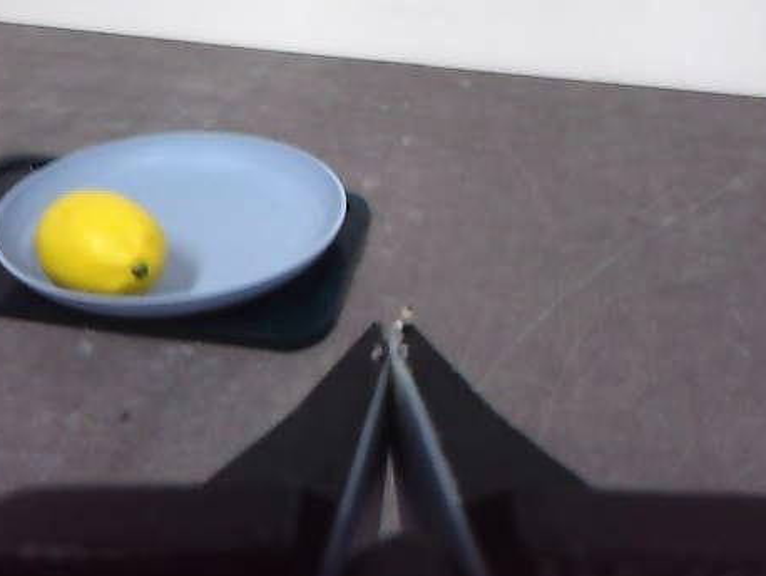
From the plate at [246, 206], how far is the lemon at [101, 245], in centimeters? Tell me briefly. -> Estimated: 12.7 centimeters.
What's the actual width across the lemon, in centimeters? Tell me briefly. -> It's about 6.4 centimeters across.
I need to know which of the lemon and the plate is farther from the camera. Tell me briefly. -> Farther: the plate
